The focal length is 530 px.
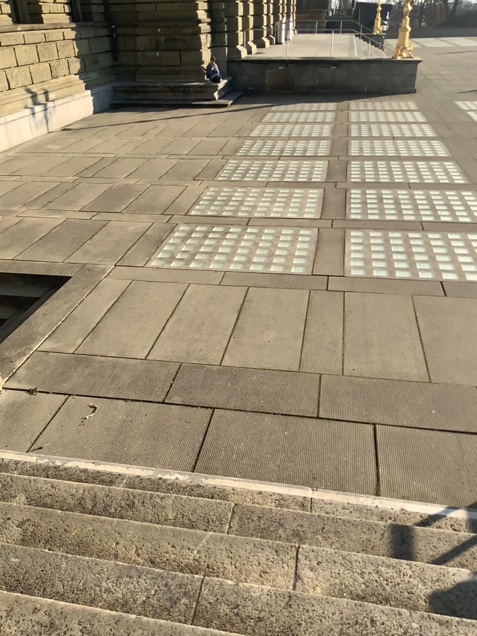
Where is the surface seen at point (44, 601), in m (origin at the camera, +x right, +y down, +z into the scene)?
(-0.81, 1.23, 2.22)

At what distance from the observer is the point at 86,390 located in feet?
15.1

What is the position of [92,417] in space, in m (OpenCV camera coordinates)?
(-1.18, 0.86, 4.27)

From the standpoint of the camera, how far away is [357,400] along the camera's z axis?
4430 mm

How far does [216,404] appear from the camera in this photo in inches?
173

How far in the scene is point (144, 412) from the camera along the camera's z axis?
4324 millimetres

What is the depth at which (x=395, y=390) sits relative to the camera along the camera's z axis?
454cm

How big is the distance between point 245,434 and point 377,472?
1007mm

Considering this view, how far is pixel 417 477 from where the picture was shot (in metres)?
3.63

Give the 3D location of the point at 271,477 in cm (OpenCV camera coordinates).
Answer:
(23, 116, 367)

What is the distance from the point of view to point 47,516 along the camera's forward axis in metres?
2.92

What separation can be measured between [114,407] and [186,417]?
0.63 m

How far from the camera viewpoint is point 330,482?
3605 millimetres

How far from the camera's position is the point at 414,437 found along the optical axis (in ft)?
13.1
